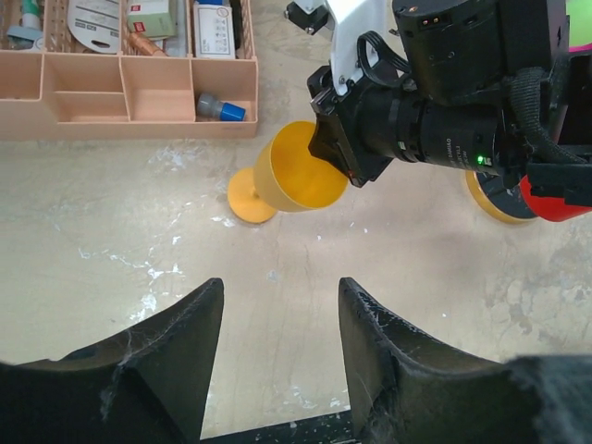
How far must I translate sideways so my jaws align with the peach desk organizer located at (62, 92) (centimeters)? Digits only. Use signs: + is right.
-27.2

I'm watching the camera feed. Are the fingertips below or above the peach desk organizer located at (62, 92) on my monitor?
below

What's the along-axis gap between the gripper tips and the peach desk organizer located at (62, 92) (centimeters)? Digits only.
32.0

